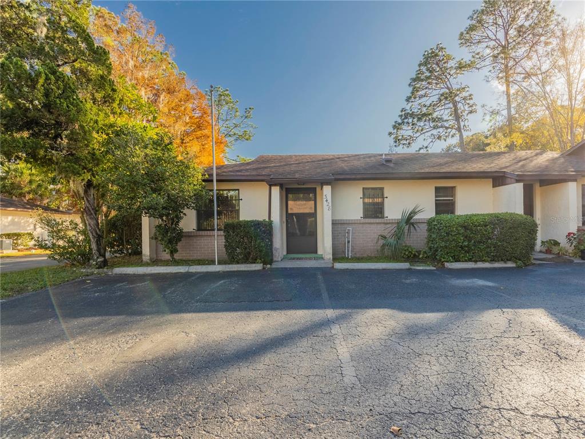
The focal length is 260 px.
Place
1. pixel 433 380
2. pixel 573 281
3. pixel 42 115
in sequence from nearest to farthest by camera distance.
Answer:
pixel 433 380, pixel 573 281, pixel 42 115

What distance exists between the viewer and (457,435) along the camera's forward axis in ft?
5.57

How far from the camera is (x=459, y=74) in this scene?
1836cm

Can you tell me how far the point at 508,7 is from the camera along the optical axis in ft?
54.3

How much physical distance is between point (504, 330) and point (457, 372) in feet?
4.66

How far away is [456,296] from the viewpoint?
15.2 ft

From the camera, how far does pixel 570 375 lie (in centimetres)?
230

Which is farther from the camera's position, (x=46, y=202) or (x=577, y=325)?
(x=46, y=202)

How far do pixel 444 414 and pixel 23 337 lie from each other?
485cm

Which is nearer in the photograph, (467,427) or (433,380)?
(467,427)

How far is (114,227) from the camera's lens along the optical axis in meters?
9.82

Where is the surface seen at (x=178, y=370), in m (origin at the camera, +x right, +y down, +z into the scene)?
(-1.10, 1.47, 2.52)

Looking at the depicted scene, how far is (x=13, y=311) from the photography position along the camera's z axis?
14.6ft

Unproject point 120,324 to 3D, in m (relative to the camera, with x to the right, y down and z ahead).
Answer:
(-2.45, 1.51, 3.71)

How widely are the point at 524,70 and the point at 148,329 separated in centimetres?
2490

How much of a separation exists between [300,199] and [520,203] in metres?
7.47

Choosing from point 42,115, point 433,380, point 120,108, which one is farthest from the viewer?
point 120,108

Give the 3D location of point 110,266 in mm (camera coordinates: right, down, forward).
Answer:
(-5781, 1495, 8219)

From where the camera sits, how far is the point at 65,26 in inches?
295

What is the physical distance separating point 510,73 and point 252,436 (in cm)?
2418

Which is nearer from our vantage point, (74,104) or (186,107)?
(74,104)

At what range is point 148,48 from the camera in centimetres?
1514

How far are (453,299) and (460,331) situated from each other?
4.60 ft
